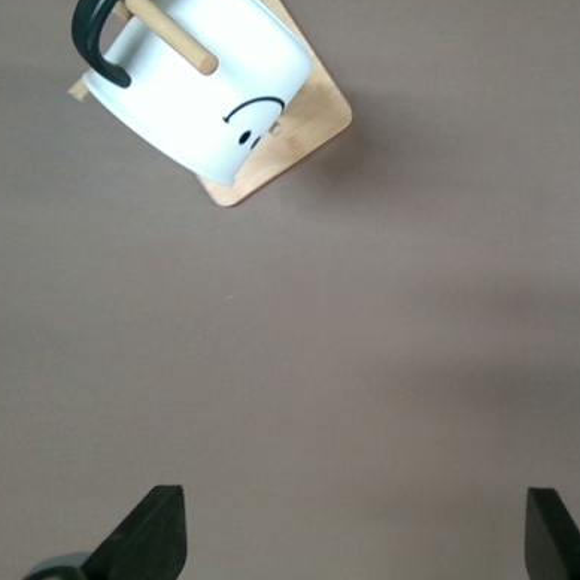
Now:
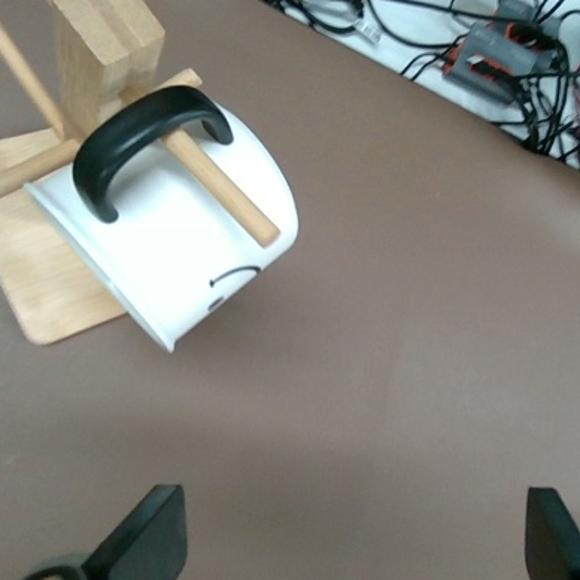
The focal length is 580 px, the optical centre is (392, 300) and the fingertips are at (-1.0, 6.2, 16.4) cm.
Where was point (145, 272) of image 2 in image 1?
[165, 121]
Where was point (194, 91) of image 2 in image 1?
out of view
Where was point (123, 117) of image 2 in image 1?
out of view
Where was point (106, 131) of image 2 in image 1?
[80, 5]
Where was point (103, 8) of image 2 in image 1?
out of view
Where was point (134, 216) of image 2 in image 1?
[143, 77]
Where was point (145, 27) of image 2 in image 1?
out of view
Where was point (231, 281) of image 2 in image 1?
[251, 114]
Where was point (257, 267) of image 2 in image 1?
[271, 97]
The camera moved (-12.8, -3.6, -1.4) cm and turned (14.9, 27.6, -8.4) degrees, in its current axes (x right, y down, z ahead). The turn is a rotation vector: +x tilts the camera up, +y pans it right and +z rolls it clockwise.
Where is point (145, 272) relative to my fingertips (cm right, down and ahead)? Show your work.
In image 1: (165, 121)
Lens distortion: small
Corrected for the turn = (165, 121) rotated by (-14.9, -27.6, 8.4) degrees = (-206, 178)
Disparity in x = -206 - 145 = -351 px
Pixels from centre = -206 - 392 = -598 px
Depth = (focal length × move right - pixels from centre × move ahead) / disparity = (580 × (-12.8) - (-598) × (-1.4)) / (-351) = (-7424 - 837.2) / (-351) = -8261.2 / (-351) = 23.5 cm
Right of the camera = (x - centre x) × depth / focal length = (145 - 392) × 23.5 / 580 = -10.0 cm
Down from the camera = (y - centre y) × depth / focal length = (272 - 300) × 23.5 / 580 = -1.1 cm
From the fingertips = (right, down, depth) - fingertips = (-10.0, -1.1, 23.5) - (-1.0, 6.2, 16.4) = (-9.0, -7.3, 7.1) cm
If I closed now, would that point be between the fingertips? no
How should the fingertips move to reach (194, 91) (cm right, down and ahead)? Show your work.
In image 1: out of view, so can't triangulate
Depth by eye ≈ 22.0 cm
Right of the camera = (x - centre x) × depth / focal length = (194 - 392) × 22.0 / 580 = -7.5 cm
Down from the camera = (y - centre y) × depth / focal length = (91 - 300) × 22.0 / 580 = -7.9 cm
From the fingertips = (right, down, depth) - fingertips = (-7.5, -7.9, 22.0) - (-1.0, 6.2, 16.4) = (-6.5, -14.1, 5.6) cm
If I closed now, would that point be between the fingertips? no
